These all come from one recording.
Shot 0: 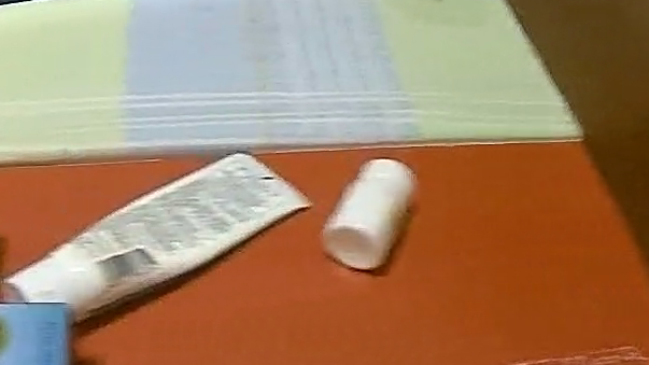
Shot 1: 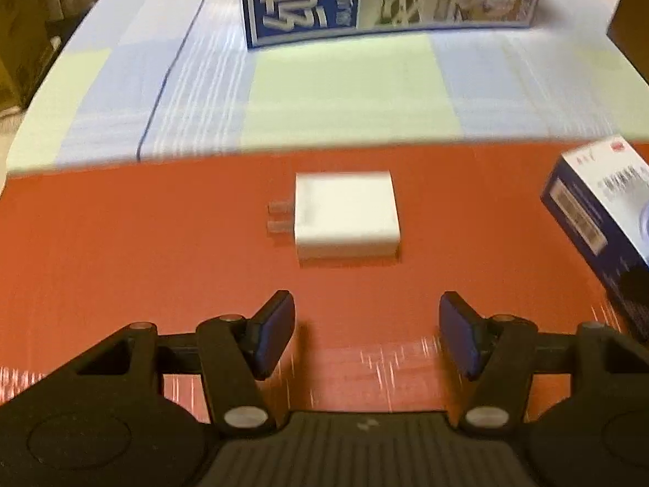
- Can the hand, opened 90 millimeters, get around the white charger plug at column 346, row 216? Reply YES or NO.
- YES
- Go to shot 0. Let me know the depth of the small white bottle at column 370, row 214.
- Close to 336 millimeters.
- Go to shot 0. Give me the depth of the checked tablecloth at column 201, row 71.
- Approximately 414 millimeters.
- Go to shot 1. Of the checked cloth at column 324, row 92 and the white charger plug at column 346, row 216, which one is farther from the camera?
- The checked cloth is further.
